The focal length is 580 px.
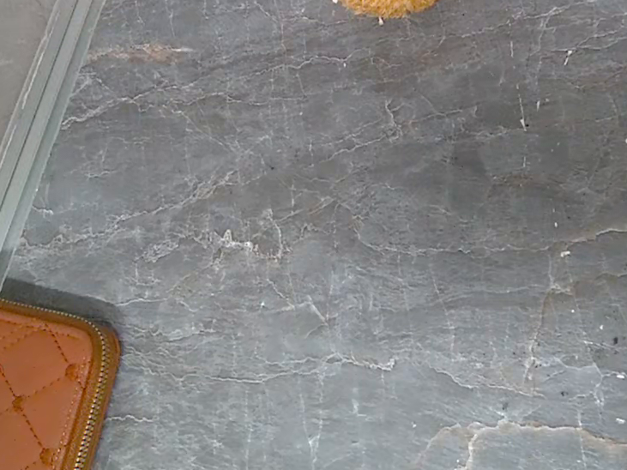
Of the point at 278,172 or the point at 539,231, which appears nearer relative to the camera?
the point at 539,231

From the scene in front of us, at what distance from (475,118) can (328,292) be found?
0.118 metres

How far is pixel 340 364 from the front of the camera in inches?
11.63

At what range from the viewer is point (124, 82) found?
1.181 ft

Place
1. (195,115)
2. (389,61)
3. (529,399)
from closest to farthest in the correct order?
1. (529,399)
2. (389,61)
3. (195,115)

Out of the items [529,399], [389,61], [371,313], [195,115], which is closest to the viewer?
[529,399]

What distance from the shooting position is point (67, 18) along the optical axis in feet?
1.444

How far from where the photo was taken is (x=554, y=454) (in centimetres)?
26.3

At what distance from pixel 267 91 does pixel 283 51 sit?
25 mm

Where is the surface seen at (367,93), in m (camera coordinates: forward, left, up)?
(0.320, -0.032, 0.076)

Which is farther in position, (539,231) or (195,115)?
(195,115)

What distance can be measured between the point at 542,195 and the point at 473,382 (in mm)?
95

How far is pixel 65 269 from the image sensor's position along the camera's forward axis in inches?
13.55

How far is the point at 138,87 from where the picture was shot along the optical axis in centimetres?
35.7

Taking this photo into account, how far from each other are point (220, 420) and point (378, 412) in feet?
0.268

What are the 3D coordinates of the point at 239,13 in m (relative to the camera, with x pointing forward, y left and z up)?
(0.351, 0.043, 0.128)

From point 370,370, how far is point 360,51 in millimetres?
166

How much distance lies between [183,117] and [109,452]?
0.174 meters

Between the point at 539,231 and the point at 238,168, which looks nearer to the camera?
the point at 539,231

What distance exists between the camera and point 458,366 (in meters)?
0.281

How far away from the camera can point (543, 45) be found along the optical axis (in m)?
0.300

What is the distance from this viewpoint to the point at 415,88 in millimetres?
314

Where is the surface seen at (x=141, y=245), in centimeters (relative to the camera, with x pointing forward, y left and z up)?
(33.6, 9.4, -0.4)
